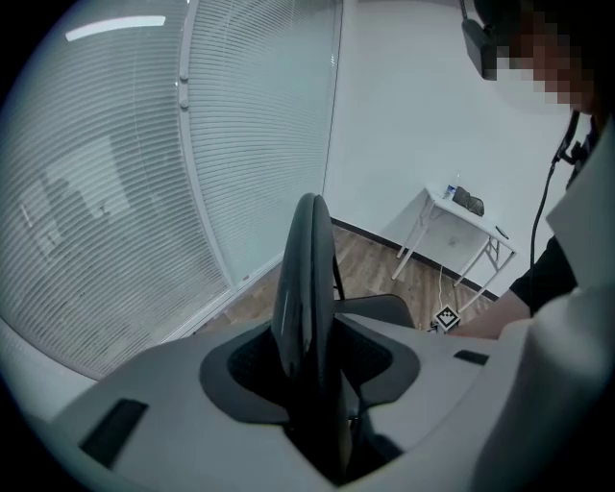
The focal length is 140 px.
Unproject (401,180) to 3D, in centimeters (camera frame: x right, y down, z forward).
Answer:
(88.1, -62.4, 116.7)

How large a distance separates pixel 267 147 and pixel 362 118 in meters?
1.02

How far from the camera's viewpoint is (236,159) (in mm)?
595

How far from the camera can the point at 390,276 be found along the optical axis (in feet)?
4.08

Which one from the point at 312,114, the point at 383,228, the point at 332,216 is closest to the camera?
the point at 312,114

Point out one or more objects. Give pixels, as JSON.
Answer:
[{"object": "curved black backrest", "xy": [306, 280]}]

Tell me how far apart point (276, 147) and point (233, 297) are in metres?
1.02

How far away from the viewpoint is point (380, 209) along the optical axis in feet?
4.71

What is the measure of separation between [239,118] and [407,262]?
72.39 inches

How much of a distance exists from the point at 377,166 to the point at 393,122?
17.24 inches

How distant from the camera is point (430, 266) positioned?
4.509 feet

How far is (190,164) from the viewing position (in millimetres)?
428

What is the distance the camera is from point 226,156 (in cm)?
54.5

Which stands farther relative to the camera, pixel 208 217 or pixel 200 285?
pixel 200 285

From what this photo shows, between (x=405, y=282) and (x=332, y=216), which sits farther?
(x=332, y=216)

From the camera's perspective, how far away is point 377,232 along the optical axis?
5.183 ft

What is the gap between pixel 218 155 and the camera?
0.51m

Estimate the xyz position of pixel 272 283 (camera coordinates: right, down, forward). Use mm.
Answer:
(-281, 301, 1107)
